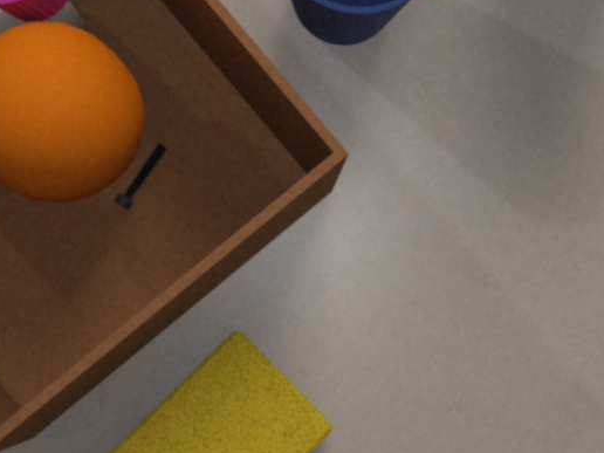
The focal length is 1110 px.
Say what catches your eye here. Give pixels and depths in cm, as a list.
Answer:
- bolt [139,177]: 58.5 cm
- sponge [208,450]: 55.2 cm

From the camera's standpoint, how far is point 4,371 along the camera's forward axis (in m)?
0.579

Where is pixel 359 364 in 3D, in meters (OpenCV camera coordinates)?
(0.031, 0.073, 0.588)

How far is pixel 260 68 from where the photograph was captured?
19.16 inches

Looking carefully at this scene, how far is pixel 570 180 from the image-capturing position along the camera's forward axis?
603 millimetres

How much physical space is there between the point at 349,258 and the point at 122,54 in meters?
0.164

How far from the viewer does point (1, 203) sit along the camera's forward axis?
0.588 m

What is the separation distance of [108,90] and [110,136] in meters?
0.020

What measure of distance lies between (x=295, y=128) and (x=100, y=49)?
96 mm

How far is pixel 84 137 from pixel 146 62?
0.133 meters

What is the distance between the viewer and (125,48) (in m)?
0.599

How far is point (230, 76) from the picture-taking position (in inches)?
22.96

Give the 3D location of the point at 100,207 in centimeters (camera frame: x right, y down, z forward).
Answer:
(-10.6, -1.0, 58.9)

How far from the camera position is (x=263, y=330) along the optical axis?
58.9cm

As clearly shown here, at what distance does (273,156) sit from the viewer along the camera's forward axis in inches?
23.45
